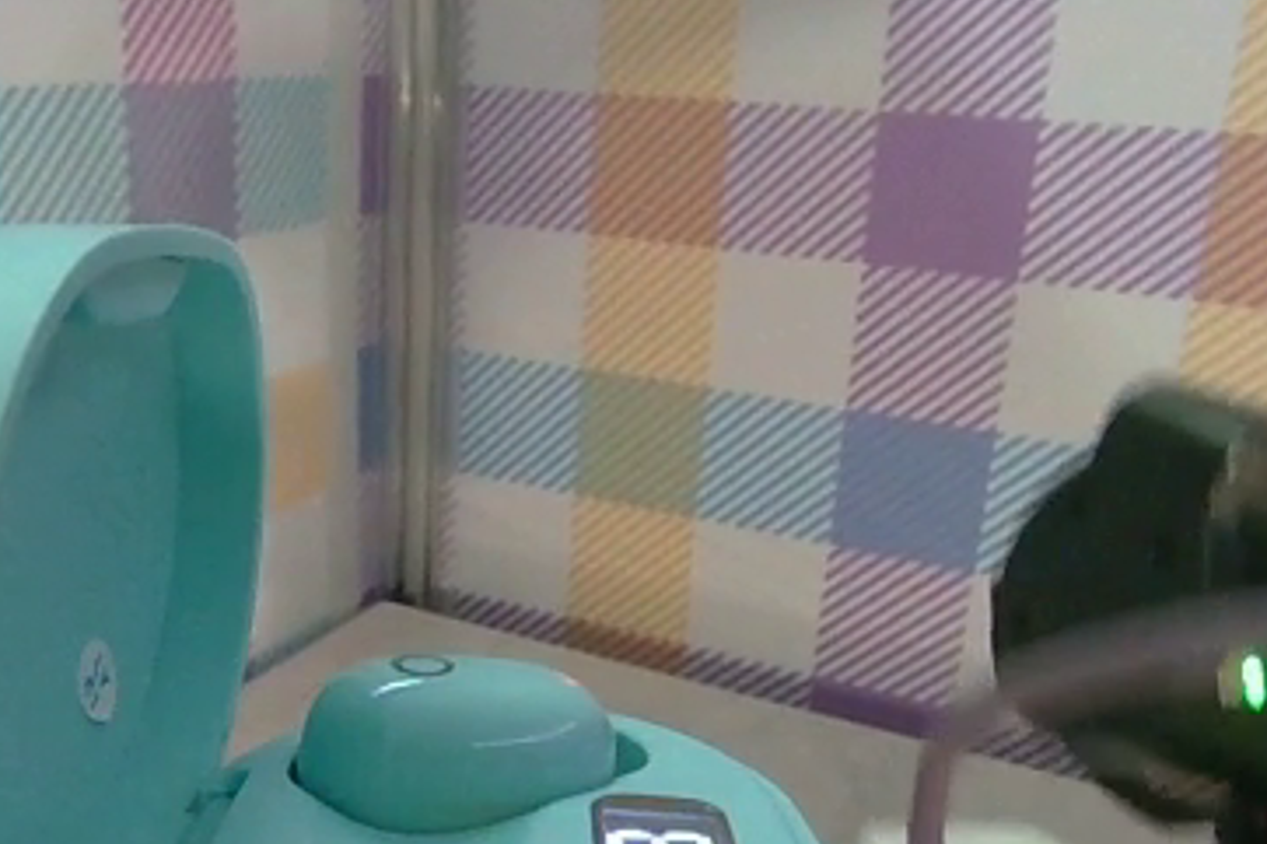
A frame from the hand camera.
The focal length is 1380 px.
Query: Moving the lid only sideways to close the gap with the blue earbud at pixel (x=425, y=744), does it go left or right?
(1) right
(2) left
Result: 1
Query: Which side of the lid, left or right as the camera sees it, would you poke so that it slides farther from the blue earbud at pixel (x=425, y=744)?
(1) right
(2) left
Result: 1
